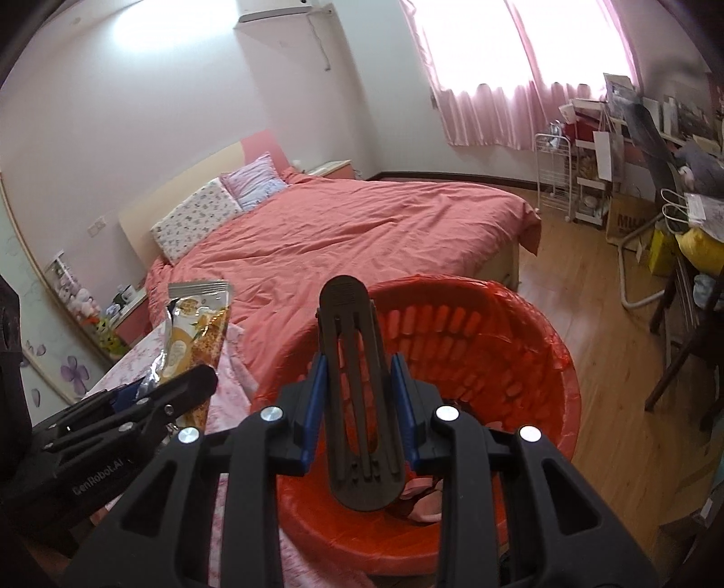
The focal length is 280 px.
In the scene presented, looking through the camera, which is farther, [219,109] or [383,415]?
[219,109]

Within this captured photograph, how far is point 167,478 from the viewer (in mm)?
49

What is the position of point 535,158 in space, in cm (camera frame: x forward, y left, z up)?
(169.3, -139.6, 109.5)

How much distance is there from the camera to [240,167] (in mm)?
1991

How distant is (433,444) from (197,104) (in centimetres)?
266.1

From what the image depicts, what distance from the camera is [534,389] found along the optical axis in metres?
0.205

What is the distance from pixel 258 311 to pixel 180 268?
1098 millimetres

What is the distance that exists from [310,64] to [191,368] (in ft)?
10.264

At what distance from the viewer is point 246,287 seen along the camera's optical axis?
3.307ft

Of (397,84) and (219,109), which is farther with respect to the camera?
(397,84)

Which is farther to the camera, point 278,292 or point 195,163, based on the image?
point 195,163

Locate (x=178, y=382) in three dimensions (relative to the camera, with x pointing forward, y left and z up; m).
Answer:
(0.114, 0.091, -0.044)

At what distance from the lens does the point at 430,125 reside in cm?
223.5

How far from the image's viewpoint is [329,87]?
232.6cm

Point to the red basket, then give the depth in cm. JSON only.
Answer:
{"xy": [521, 344], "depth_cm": 22.3}

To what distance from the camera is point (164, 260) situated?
1722 mm

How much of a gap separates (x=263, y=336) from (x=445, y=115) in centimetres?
234.3

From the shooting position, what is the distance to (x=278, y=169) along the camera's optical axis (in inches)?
85.57
